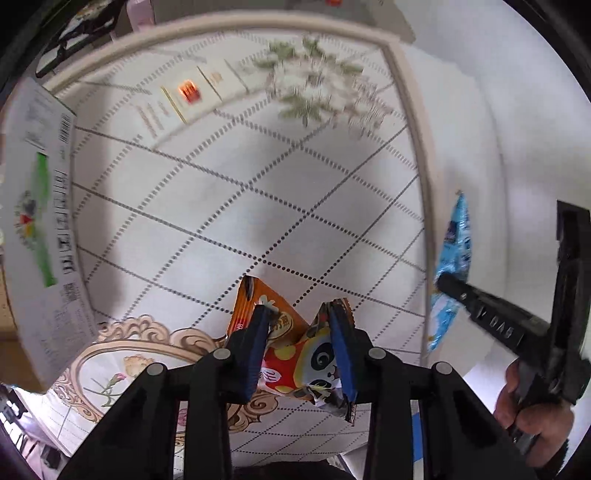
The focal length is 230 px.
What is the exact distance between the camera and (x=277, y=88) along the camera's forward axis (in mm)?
180

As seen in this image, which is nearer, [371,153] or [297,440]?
[371,153]

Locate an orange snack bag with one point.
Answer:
[291,347]

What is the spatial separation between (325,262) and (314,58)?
0.744 ft

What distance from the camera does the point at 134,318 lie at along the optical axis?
0.555 ft

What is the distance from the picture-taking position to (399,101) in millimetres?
219

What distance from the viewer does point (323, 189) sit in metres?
0.21

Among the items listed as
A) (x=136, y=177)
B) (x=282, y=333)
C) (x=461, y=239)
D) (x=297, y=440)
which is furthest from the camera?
(x=297, y=440)

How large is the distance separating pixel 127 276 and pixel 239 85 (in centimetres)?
20.7

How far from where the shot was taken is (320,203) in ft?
0.68

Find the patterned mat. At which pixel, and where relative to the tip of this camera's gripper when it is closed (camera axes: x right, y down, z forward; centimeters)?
[221,184], offset (-6.4, -9.1, 5.0)

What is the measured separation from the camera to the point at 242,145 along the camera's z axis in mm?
180

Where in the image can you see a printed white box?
[40, 229]

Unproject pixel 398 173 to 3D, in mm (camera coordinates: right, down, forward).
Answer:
(115, -88, 228)

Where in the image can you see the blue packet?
(456, 251)

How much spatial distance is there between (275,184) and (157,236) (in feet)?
0.37

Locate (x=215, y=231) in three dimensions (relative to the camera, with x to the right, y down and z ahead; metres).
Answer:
(-0.070, -0.017, 0.184)

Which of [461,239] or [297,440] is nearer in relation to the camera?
[461,239]

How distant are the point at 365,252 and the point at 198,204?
0.17 metres

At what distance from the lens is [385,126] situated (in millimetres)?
217

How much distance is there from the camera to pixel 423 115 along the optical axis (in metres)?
0.23
